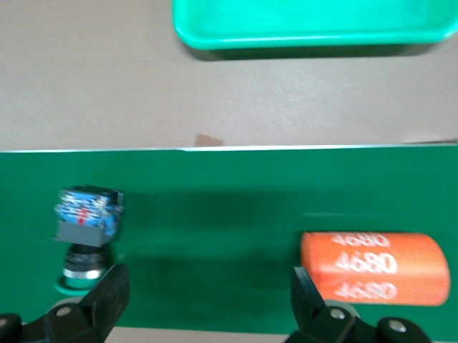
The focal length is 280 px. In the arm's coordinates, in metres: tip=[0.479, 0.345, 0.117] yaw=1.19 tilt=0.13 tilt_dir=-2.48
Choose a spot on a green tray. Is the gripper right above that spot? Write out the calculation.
Green tray: at (215, 221)
Going straight down, the gripper lands at: (224, 244)
Offset right in the image ≈ -0.007 m
Offset up in the image ≈ 0.019 m
Image right, in the arm's axes = (cos(yaw), sin(yaw)) = (cos(1.19), sin(1.19)) = (0.372, 0.928)
Image up, in the arm's axes = (-sin(yaw), cos(yaw)) = (-0.928, 0.372)
Move = offset right × image right + offset up × image up = -0.007 × (0.372, 0.928) + 0.019 × (-0.928, 0.372) = (-0.020, 0.001) m
New position = tip + move = (0.479, 0.345) + (-0.020, 0.001) = (0.459, 0.346) m
Distance to move = √((-0.020)² + 0.001²) = 0.02002 m
Lined up (within 0.02 m)? 0.02002 ≥ 0.02, so no
